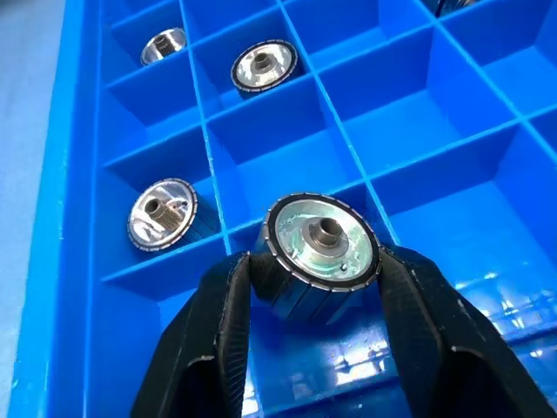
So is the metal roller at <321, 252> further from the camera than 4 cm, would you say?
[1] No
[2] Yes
[2]
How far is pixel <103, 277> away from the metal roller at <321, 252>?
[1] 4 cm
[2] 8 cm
[2]
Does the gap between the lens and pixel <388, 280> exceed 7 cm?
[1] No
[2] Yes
[2]
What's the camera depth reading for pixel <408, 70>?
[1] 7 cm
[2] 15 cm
[2]
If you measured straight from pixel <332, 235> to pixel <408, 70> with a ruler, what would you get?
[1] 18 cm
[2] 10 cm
[2]
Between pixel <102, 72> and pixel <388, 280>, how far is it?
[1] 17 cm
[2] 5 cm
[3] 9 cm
[1]
